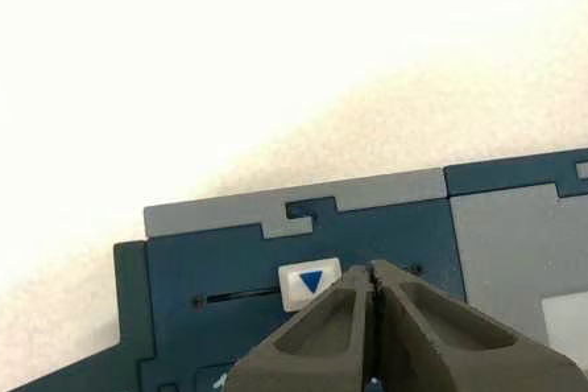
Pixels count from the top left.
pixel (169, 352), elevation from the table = 87mm
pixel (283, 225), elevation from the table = 87mm
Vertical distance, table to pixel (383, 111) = 0mm
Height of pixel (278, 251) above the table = 87mm
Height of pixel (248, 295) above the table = 86mm
